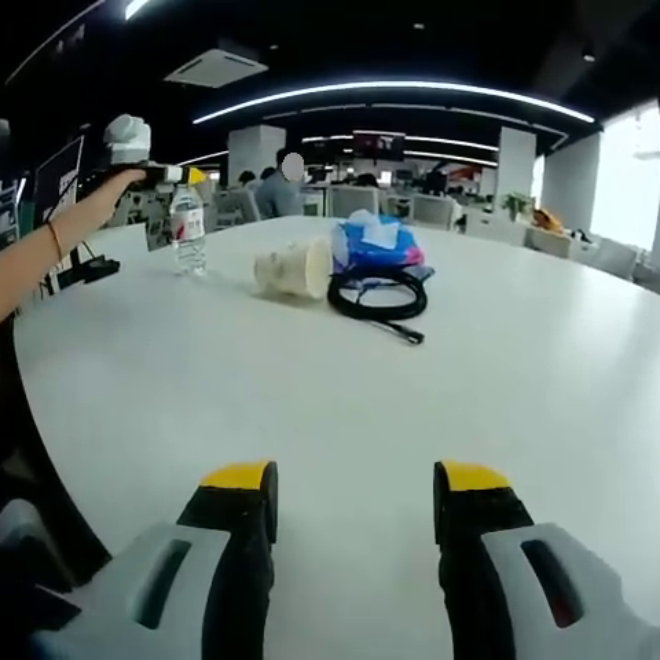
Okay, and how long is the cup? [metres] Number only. 0.098
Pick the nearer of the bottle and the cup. cup
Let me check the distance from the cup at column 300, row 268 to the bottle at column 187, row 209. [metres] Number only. 0.254
